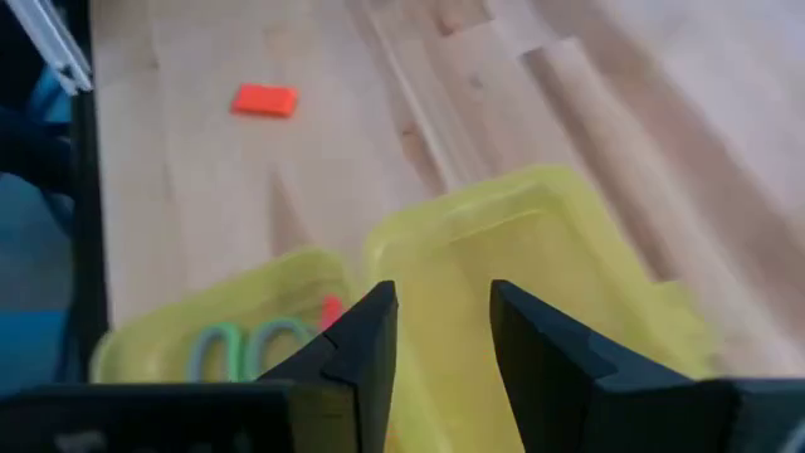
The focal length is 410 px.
how far is the scissors located at [249, 346] off the gripper centerline, left or right?
Answer:
Probably 4.1 in to the left.
State whether the case located at [554, 277] appears left or right of the gripper.
Answer:
Right, judging by the image.
Could you estimate how far the case located at [554, 277] is from the camera?
Answer:
The camera is 9.4 in from the case located at [554, 277].
How far off is the scissors located at [249, 346] from whoever took this picture?
Answer:
It's 9.3 in away.
Homework: in the wrist camera image, how far above or below the gripper axis is the scissors located at [249, 346]?
Answer:
Offset is 3.6 in down.
